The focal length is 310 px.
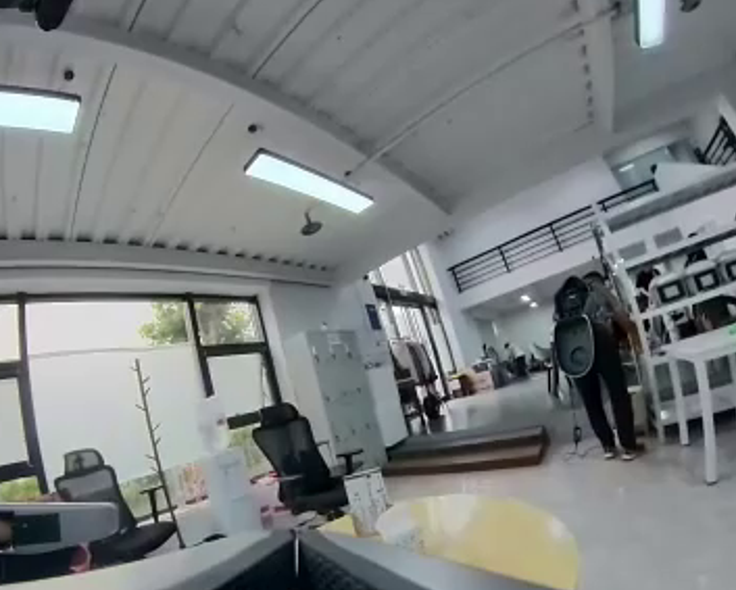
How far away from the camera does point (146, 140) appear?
1.709 metres

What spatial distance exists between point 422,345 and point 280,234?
3048 millimetres

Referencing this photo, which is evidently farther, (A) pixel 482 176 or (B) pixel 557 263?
(B) pixel 557 263

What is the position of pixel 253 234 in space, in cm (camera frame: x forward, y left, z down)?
(322.2, 117.6, -67.5)

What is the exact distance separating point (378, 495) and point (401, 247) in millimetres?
3744

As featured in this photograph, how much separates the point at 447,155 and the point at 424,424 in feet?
11.894

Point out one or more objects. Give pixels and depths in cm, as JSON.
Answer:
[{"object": "table", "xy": [505, 534], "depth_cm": 48.6}]

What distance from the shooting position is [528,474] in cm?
235.7

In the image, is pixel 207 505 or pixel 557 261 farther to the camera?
pixel 557 261

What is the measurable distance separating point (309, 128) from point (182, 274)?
1941 mm

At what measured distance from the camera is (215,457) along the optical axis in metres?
2.038

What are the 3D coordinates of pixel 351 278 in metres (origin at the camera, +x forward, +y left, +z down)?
(4.641, 0.235, -0.245)

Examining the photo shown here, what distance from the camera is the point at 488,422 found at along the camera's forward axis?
377.4cm

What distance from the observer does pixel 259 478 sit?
2.583 m

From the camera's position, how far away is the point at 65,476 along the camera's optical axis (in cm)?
129.1

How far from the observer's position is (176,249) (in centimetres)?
286.3

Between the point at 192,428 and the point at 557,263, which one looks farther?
the point at 557,263

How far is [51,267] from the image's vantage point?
6.163ft
